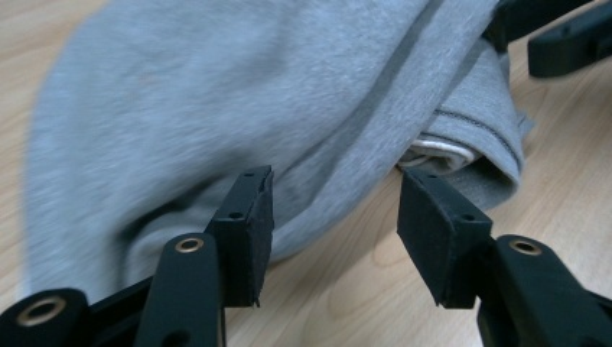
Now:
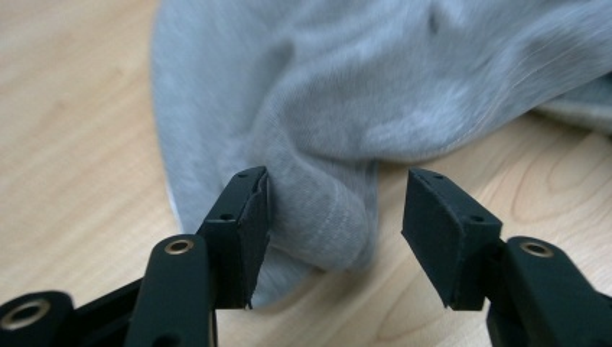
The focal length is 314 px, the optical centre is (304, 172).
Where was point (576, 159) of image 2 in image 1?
hidden
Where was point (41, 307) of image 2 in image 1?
on the gripper
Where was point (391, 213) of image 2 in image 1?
hidden
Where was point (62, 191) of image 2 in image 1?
out of view
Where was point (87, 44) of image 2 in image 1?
out of view
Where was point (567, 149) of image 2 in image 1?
hidden
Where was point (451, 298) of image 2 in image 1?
on the gripper
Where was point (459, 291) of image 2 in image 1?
on the gripper
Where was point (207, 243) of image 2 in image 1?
on the gripper
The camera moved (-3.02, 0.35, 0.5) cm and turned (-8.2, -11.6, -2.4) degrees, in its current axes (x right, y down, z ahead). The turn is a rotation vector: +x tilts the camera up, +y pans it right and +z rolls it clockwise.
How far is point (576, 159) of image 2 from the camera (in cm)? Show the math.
Same point in image 1: hidden, so can't triangulate
Depth ≈ 13.7 cm
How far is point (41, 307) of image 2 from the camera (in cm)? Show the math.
Same point in image 1: it moves with the camera, so can't triangulate
Depth ≈ 5.4 cm
